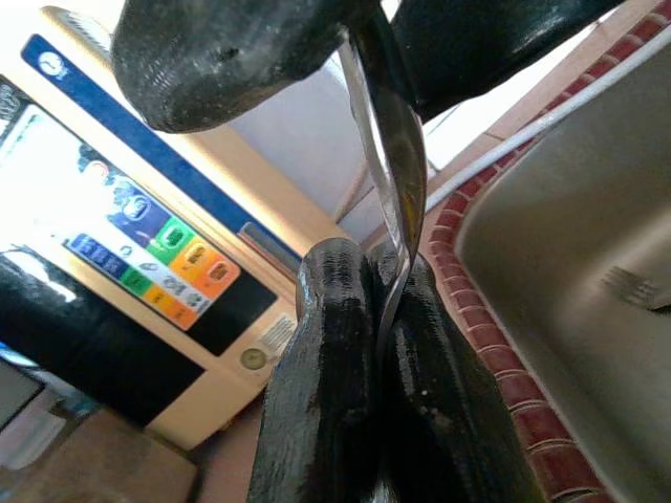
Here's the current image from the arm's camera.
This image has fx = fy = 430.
the spot at pixel (51, 62) camera depth: 25.3 cm
the spot at pixel (636, 392) depth value: 29.0 cm
sensor-to-spot at pixel (56, 252) distance: 29.6 cm
lens-to-spot at pixel (68, 309) distance: 31.3 cm
the spot at pixel (128, 167) camera range: 27.8 cm
